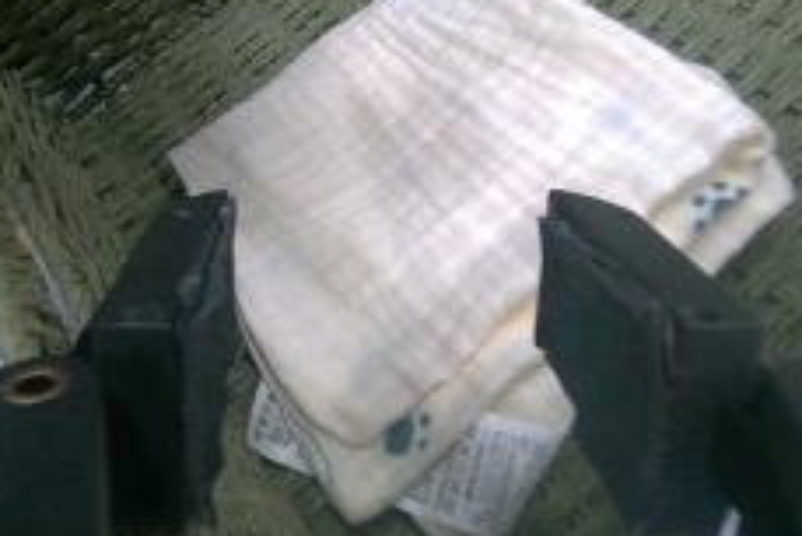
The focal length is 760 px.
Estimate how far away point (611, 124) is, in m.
0.205
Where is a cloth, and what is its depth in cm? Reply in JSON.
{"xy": [460, 169], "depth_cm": 22.4}
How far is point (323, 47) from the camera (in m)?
0.265
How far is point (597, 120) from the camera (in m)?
0.207
